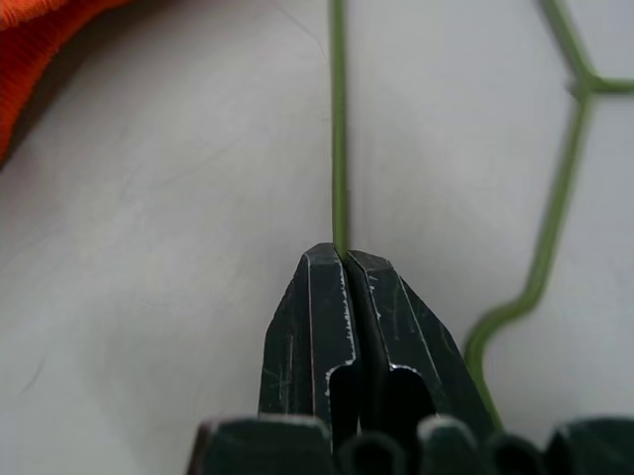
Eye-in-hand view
Q1. What depth does the camera see pixel 100,177 at in inches?
A1. Approx. 4.5 inches

Q2. Estimate how far from the lens pixel 335,88 is. I need it in inches.
A2. Approx. 4.7 inches

Q3. Say the depth of pixel 336,222. I need it in inches.
A3. Approx. 4.3 inches

Q4. depth of pixel 556,322
I need it in inches.
A4. Approx. 4.0 inches

